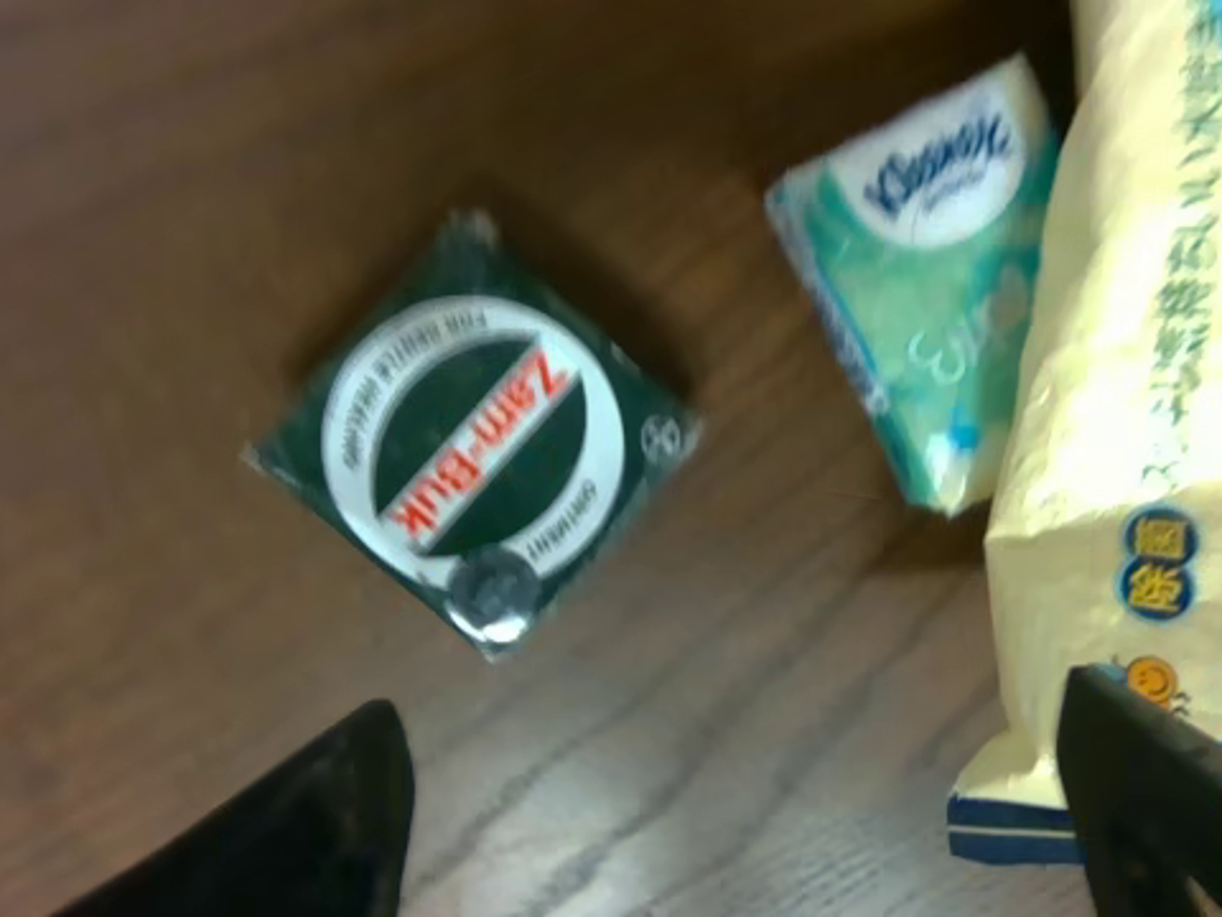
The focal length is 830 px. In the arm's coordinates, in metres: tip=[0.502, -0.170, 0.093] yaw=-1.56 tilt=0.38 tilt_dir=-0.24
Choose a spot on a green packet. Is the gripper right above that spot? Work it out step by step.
Green packet: pixel (479, 441)
Spot straight below the gripper: (673, 580)
Error right in the picture ≈ -0.038 m
Error up in the picture ≈ 0.033 m
Picture right, in the arm's axes = (cos(yaw), sin(yaw)) = (cos(-1.56), sin(-1.56)) = (0.011, -1.000)
Picture up, in the arm's axes = (-sin(yaw), cos(yaw)) = (1.000, 0.011)
Move = error right × picture right + error up × picture up = -0.038 × (0.011, -1.000) + 0.033 × (1.000, 0.011) = (0.033, 0.038) m
Goal = tip + move = (0.502, -0.170) + (0.033, 0.038) = (0.535, -0.132) m
Length of the move = √(0.033² + 0.038²) = 0.050 m
Lined up (within 0.02 m)? 0.050 ≥ 0.02, so no
